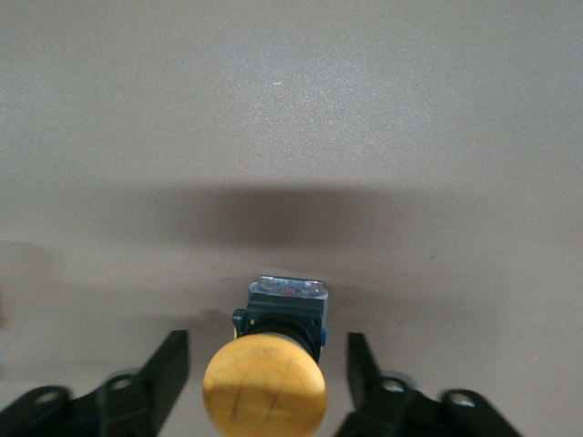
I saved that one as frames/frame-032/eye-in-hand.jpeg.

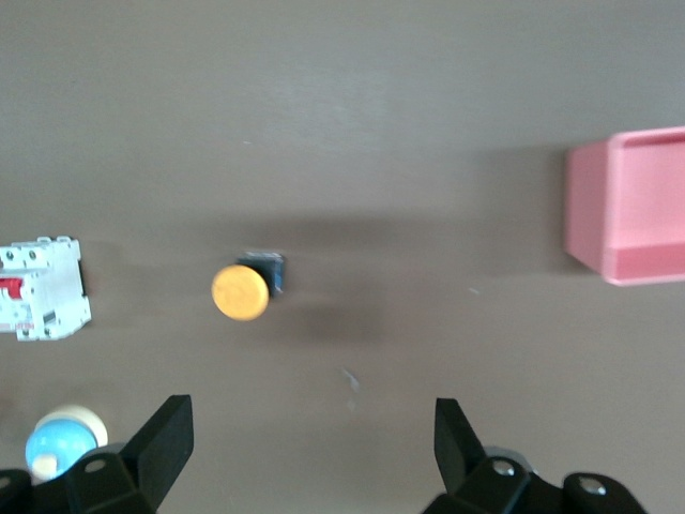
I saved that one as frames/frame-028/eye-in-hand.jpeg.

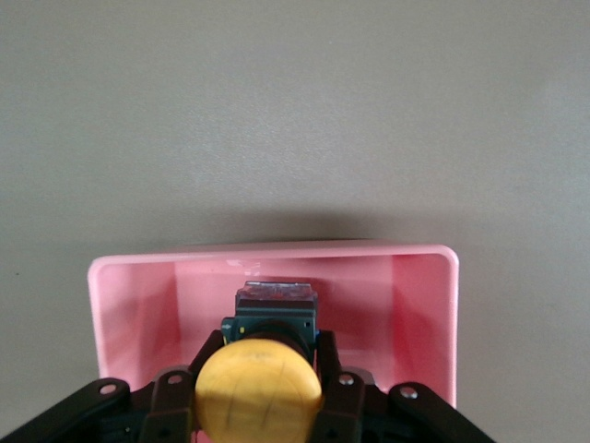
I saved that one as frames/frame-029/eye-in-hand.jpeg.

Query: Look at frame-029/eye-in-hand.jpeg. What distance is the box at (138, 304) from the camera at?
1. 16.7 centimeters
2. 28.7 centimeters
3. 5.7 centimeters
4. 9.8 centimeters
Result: 1
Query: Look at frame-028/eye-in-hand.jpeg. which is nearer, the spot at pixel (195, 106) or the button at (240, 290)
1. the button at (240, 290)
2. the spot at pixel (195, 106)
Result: 1
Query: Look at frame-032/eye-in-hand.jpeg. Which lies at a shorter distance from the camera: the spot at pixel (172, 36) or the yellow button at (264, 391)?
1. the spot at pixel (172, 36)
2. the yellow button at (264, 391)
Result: 2
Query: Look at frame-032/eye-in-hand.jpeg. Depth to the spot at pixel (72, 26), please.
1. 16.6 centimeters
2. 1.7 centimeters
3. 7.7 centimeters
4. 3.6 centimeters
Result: 1
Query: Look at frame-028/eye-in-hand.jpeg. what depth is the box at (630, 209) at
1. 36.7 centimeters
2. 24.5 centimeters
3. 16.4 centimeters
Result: 1
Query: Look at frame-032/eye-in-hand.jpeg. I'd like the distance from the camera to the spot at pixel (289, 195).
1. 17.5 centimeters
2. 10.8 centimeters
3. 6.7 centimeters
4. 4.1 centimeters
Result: 1
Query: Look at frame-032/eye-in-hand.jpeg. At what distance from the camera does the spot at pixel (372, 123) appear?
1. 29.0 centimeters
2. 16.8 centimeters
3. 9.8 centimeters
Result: 2
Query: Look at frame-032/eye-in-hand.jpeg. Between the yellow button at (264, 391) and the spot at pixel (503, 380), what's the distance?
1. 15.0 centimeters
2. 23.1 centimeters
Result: 1
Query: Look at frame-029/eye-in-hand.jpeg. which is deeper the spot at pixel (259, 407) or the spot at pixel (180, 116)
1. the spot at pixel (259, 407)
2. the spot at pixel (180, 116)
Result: 2
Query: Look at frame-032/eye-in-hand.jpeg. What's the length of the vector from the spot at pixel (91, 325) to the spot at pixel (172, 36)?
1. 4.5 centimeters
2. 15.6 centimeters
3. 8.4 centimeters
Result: 2
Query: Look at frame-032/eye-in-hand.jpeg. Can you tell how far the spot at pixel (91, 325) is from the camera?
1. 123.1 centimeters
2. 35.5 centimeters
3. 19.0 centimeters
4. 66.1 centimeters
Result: 3
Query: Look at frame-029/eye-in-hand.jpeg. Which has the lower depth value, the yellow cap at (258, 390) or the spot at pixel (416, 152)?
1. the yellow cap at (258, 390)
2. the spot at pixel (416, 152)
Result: 1
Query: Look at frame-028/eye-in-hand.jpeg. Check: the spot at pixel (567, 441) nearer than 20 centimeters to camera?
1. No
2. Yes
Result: 1
